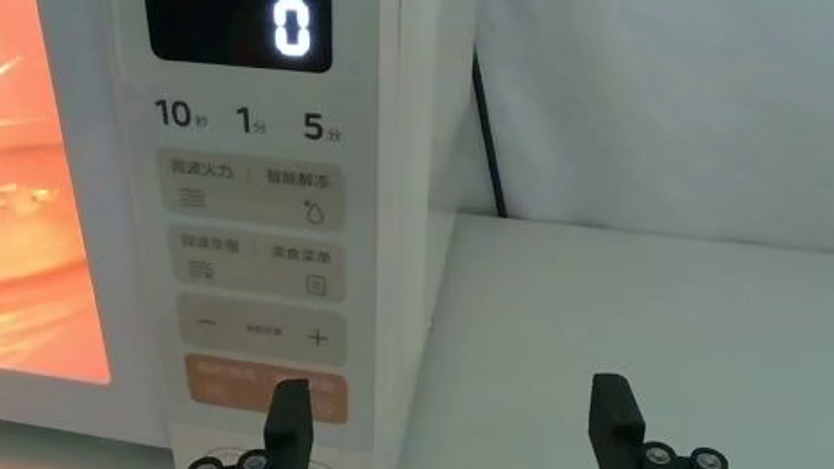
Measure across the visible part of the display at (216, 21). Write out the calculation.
Actual span ~ 5.1 cm
Endpoints: (147, 17), (329, 29)
Apparent span = sqrt((329 - 147)**2 + (29 - 17)**2) = 182 px
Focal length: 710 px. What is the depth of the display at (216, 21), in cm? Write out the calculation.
Depth = focal length * actual span / apparent span = 710 * 5.1 / 182 = 19.9 cm
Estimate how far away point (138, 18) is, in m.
0.19
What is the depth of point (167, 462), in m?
0.32
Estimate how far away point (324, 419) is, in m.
0.25
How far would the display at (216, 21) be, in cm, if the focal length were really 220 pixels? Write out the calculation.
Depth = focal length * actual span / apparent span = 220 * 5.1 / 182 = 6.2 cm
